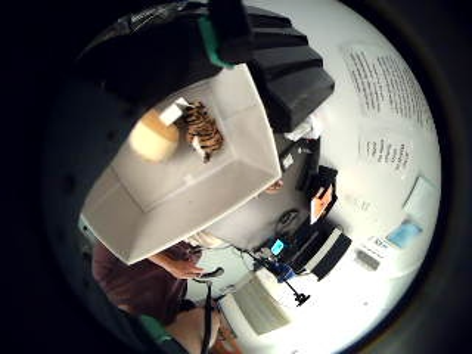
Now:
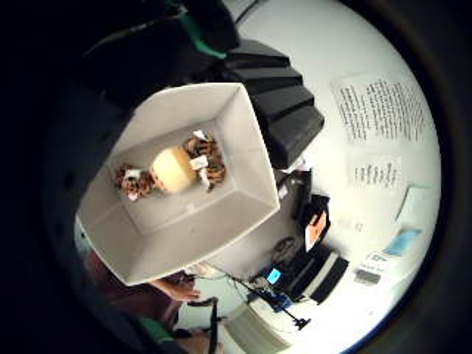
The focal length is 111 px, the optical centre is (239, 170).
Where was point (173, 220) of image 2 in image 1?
[171, 193]
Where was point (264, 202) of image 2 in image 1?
[265, 170]
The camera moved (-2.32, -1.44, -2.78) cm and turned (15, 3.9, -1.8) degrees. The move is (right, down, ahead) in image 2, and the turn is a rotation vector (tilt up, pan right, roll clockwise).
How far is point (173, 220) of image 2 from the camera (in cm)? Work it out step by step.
Match in image 1: (171, 193)
Lens distortion: too large to triangulate
Estimated depth ≈ 26.3 cm
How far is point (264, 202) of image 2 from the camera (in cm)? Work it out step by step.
Match in image 1: (265, 170)
Lens distortion: small
Corrected for the turn = (265, 170) rotated by (-15, -3.9, 1.8) degrees = (257, 200)
Parallax in x = 257 - 264 = -7 px, too small to triangulate
Estimated depth ≈ 25.4 cm
